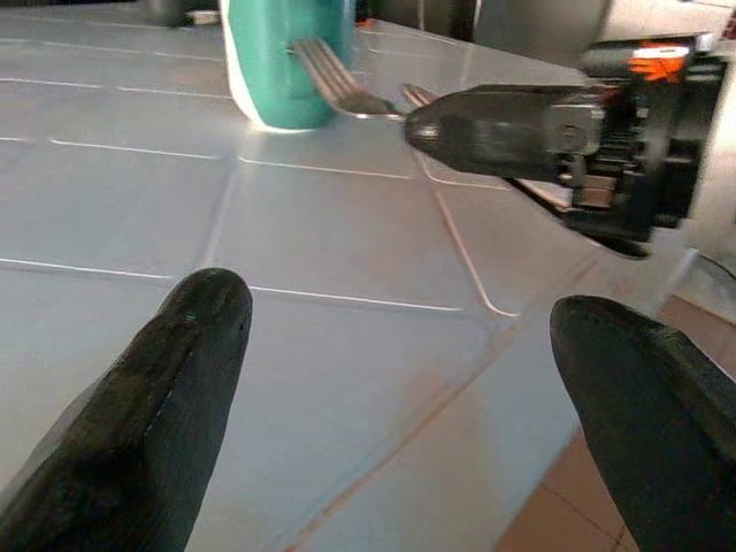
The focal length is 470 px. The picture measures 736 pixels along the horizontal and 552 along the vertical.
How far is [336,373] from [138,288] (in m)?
0.085

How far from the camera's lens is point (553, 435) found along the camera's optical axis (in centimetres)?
14.0

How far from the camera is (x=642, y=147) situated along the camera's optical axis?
0.133m

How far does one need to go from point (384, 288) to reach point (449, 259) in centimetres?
3.7

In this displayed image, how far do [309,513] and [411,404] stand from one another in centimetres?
4.4

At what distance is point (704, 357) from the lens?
0.071 m

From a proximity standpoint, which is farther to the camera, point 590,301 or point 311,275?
point 311,275

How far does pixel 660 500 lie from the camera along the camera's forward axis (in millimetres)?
67

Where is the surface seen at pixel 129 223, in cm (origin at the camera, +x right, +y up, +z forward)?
(-11.0, 2.3, 21.0)

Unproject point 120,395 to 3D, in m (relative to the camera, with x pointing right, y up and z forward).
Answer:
(-0.033, -0.015, 0.060)

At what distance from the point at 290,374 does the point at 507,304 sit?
90 millimetres

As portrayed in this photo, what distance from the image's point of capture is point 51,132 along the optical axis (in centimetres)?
28.7

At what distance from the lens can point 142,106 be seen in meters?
0.327

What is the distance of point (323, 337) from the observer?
6.39 inches

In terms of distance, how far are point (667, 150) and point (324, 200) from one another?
0.497 feet

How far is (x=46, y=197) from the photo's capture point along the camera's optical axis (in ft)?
0.738

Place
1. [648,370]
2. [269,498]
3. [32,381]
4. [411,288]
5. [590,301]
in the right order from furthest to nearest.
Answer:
[411,288]
[32,381]
[269,498]
[590,301]
[648,370]

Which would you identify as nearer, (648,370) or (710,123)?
(648,370)

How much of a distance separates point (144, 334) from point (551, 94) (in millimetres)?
134

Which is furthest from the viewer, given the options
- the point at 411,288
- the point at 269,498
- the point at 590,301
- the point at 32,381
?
the point at 411,288

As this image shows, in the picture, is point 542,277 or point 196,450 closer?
point 196,450

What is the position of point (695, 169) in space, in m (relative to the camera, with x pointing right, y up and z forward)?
(0.091, 0.030, 0.132)

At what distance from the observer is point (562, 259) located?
21.3cm
